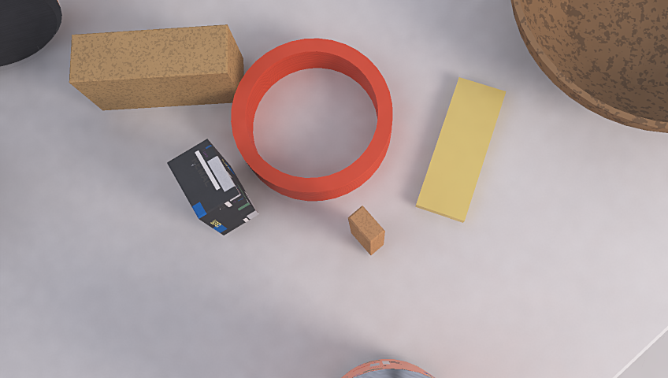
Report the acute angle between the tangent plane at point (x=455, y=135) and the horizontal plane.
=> approximately 0°
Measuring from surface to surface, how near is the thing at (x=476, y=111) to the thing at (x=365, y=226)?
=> approximately 3 cm
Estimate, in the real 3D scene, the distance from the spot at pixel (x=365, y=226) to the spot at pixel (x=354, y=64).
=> approximately 10 cm
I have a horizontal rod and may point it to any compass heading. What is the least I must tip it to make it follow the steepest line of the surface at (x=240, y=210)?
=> approximately 90°
